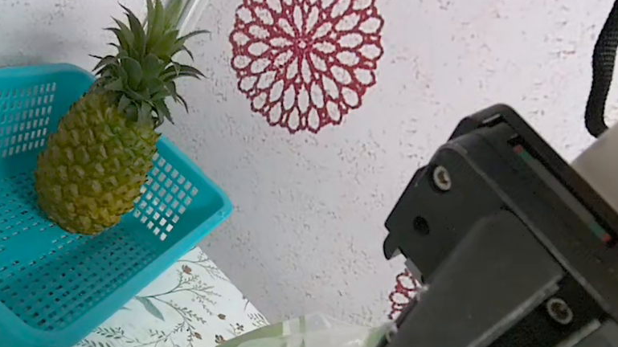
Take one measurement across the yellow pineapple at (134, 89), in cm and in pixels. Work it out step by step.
Actual size ≈ 26.4 cm
Edges: (62, 227), (181, 2)
Apparent size = √((181 - 62)² + (227 - 2)²) = 255 px
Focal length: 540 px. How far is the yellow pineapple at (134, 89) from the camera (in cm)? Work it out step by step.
Depth = focal length · actual size / apparent size = 540 · 26.4 / 255 = 55.9 cm
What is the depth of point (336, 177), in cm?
70.5
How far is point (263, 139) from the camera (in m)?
0.743
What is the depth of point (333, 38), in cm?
66.9
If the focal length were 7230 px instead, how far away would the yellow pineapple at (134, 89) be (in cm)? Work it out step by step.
Depth = focal length · actual size / apparent size = 7230 · 26.4 / 255 = 748.5 cm
